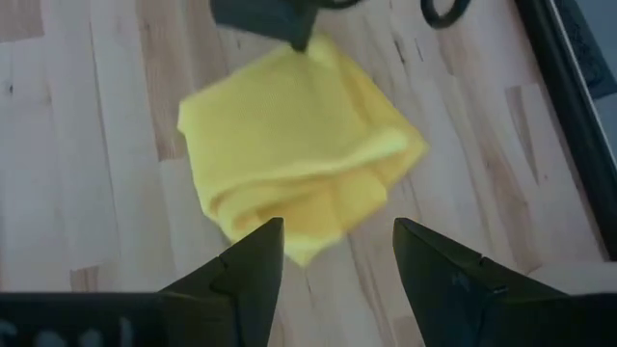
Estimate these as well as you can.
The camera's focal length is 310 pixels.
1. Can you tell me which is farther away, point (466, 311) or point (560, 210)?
point (560, 210)
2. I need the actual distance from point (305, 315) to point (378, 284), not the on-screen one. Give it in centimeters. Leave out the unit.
7.1
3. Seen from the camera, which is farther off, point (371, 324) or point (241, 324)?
point (371, 324)
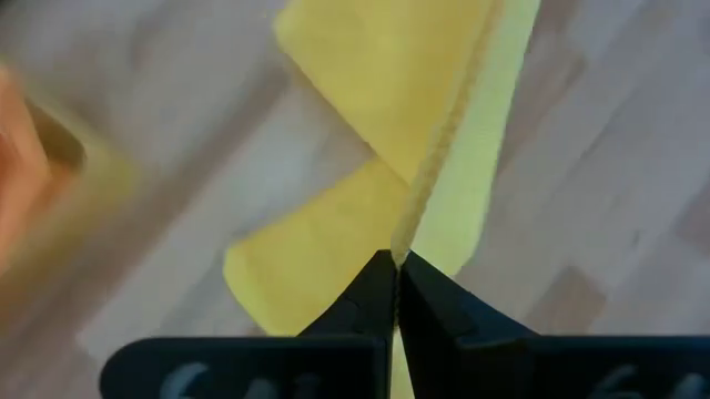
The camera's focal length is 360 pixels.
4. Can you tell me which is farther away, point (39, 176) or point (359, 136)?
point (359, 136)
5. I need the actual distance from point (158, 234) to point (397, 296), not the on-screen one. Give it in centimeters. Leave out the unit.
25.2
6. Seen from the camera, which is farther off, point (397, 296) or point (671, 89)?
point (671, 89)
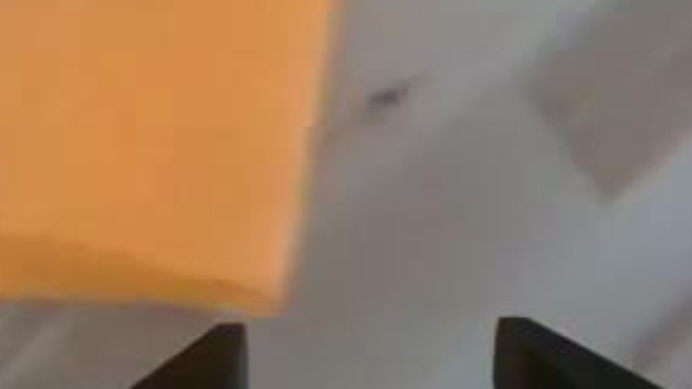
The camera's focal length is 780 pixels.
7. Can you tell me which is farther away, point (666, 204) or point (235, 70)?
point (666, 204)
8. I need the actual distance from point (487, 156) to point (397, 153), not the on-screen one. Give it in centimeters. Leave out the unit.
2.2
